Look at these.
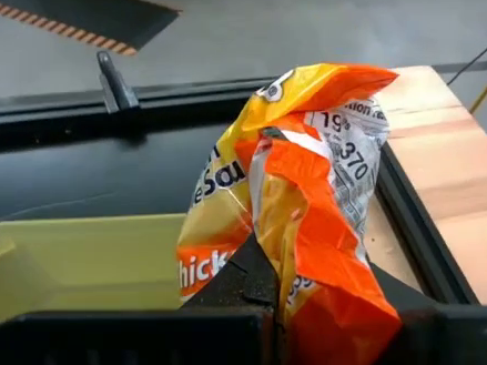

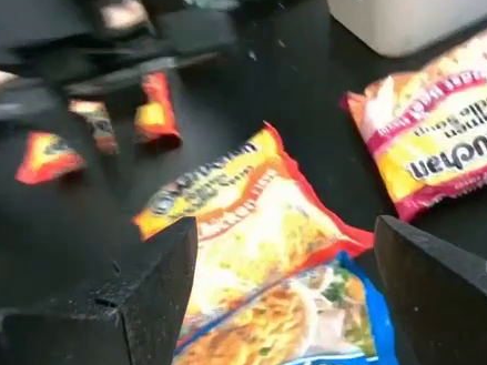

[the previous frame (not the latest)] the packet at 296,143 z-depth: 9.4 centimetres
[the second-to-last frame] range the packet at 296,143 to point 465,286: 19.3 centimetres
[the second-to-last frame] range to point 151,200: 27.3 centimetres
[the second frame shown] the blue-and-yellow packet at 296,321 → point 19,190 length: 31.6 centimetres
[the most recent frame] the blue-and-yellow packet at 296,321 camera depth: 17.6 centimetres
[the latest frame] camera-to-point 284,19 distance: 40.9 centimetres
